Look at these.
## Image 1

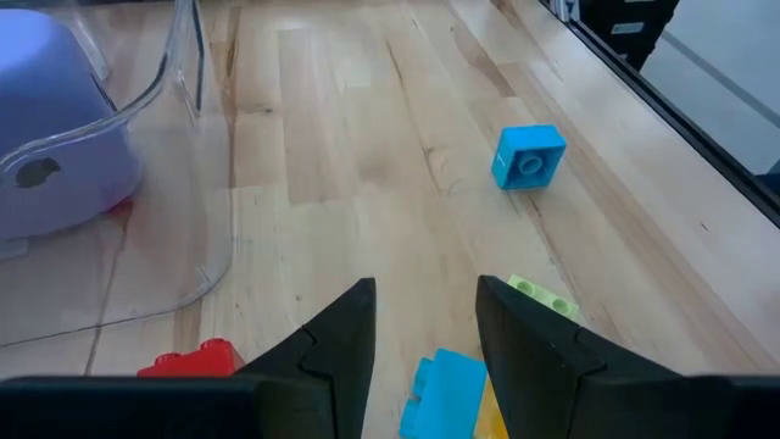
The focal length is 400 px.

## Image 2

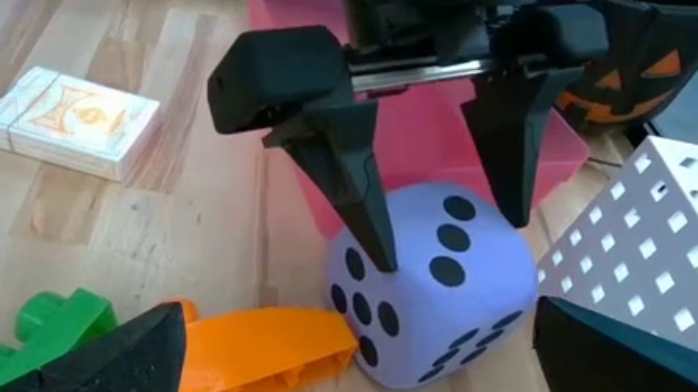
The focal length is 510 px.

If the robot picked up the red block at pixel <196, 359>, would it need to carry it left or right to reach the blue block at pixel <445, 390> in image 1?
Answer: Right
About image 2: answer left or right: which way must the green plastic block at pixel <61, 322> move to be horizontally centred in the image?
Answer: Right
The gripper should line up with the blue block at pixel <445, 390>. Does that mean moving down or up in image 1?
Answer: Down
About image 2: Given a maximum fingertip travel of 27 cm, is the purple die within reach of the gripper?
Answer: Yes
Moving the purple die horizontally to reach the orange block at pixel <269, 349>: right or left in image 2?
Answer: Left
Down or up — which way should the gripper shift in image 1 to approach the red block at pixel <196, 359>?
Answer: Down
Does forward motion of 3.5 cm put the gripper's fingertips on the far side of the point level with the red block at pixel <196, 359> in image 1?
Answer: Yes
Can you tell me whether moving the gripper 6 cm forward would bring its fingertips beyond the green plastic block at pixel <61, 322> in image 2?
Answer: No
